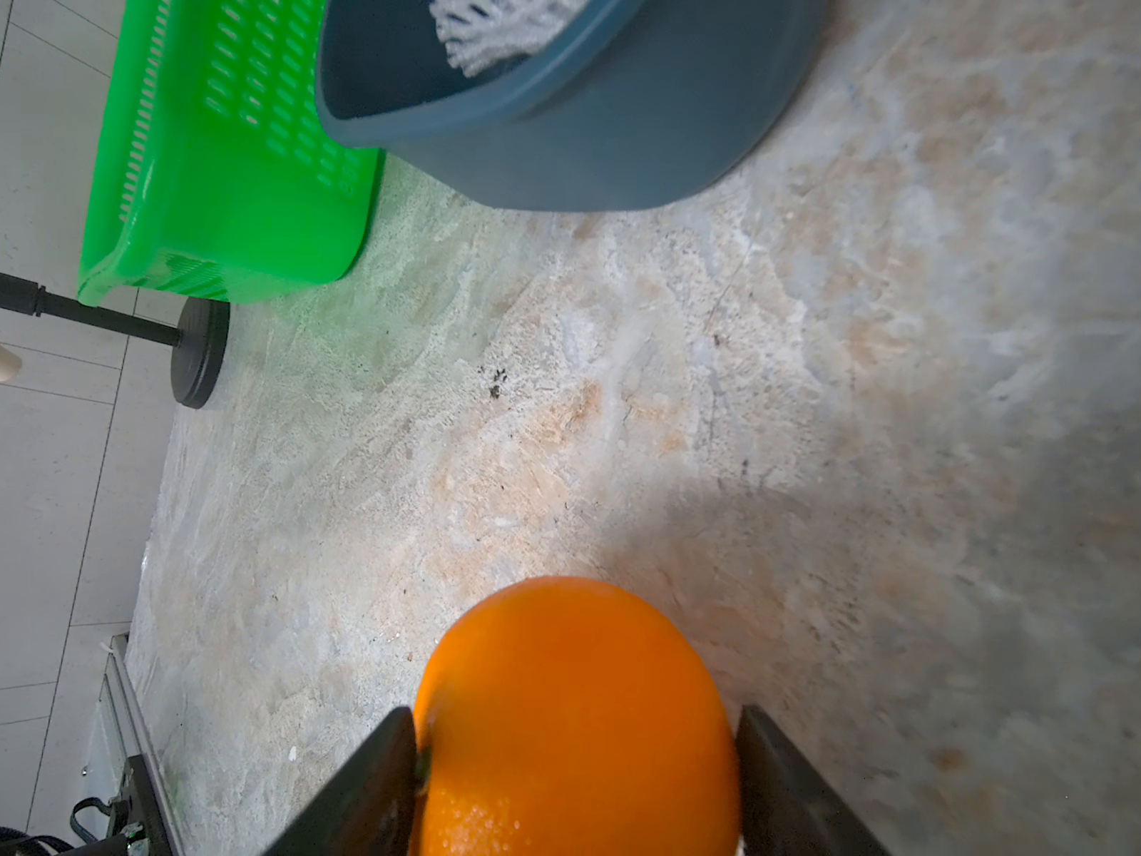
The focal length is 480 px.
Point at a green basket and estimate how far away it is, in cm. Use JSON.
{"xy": [232, 203], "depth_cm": 22.3}
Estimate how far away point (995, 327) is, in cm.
9.4
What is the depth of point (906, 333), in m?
0.10
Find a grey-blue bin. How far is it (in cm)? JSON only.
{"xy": [612, 123], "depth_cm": 10.7}
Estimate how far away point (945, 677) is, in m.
0.09
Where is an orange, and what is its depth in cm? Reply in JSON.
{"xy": [574, 735], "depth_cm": 7.3}
